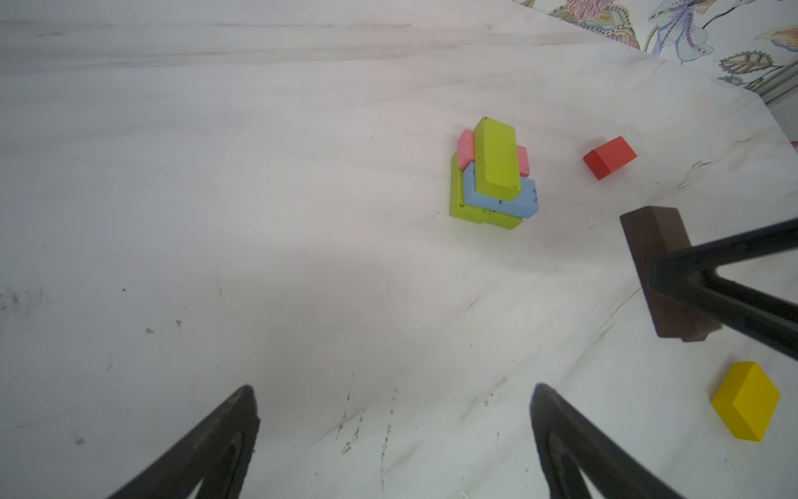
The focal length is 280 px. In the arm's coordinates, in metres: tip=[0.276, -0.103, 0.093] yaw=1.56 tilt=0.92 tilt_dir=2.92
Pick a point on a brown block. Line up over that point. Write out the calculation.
Brown block: pixel (655, 231)
Going straight down, the gripper lands at: (355, 393)
Offset right in the image ≈ 0.130 m
Offset up in the image ≈ 0.067 m
Image right, in the arm's axes = (cos(yaw), sin(yaw)) = (cos(1.56), sin(1.56)) = (0.011, 1.000)
Image up, in the arm's axes = (-sin(yaw), cos(yaw)) = (-1.000, 0.011)
Move = offset right × image right + offset up × image up = 0.130 × (0.011, 1.000) + 0.067 × (-1.000, 0.011) = (-0.066, 0.131) m
Target = tip + move = (0.276, -0.103) + (-0.066, 0.131) = (0.210, 0.028) m
Distance to move = √((-0.066)² + 0.131²) = 0.147 m
Already lined up (within 0.02 m)? 0.147 ≥ 0.02, so no
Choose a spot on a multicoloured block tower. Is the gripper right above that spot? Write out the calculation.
Multicoloured block tower: pixel (494, 194)
Going straight down, the gripper lands at: (355, 393)
Offset right in the image ≈ 0.095 m
Offset up in the image ≈ 0.125 m
Image right, in the arm's axes = (cos(yaw), sin(yaw)) = (cos(1.56), sin(1.56)) = (0.011, 1.000)
Image up, in the arm's axes = (-sin(yaw), cos(yaw)) = (-1.000, 0.011)
Move = offset right × image right + offset up × image up = 0.095 × (0.011, 1.000) + 0.125 × (-1.000, 0.011) = (-0.124, 0.096) m
Target = tip + move = (0.276, -0.103) + (-0.124, 0.096) = (0.152, -0.007) m
Distance to move = √((-0.124)² + 0.096²) = 0.157 m
Lined up (within 0.02 m)? 0.157 ≥ 0.02, so no
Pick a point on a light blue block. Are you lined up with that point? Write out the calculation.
Light blue block: pixel (522, 206)
Going straight down, the gripper lands at: (355, 393)
Offset right in the image ≈ 0.124 m
Offset up in the image ≈ 0.122 m
Image right, in the arm's axes = (cos(yaw), sin(yaw)) = (cos(1.56), sin(1.56)) = (0.011, 1.000)
Image up, in the arm's axes = (-sin(yaw), cos(yaw)) = (-1.000, 0.011)
Move = offset right × image right + offset up × image up = 0.124 × (0.011, 1.000) + 0.122 × (-1.000, 0.011) = (-0.121, 0.125) m
Target = tip + move = (0.276, -0.103) + (-0.121, 0.125) = (0.155, 0.022) m
Distance to move = √((-0.121)² + 0.125²) = 0.174 m
Lined up (within 0.02 m)? 0.174 ≥ 0.02, so no
